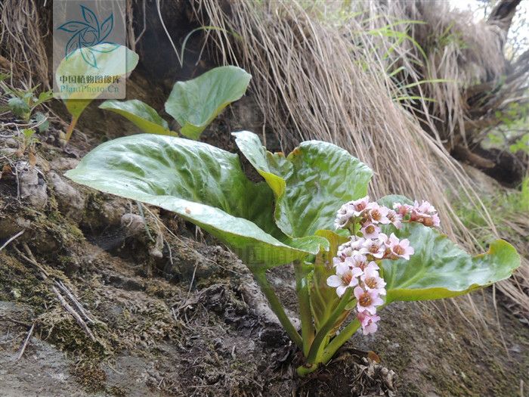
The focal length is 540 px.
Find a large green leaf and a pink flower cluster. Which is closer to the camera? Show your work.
Large green leaf: at (195, 193), depth ≈ 43.5 cm
Pink flower cluster: at (372, 251), depth ≈ 39.3 cm
Comparison: 39.3 < 43.5
Closer to the camera: pink flower cluster
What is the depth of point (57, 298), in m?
0.431
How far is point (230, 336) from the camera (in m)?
0.480
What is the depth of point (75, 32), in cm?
66.7
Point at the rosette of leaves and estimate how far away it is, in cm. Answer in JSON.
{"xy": [286, 222], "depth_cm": 46.6}
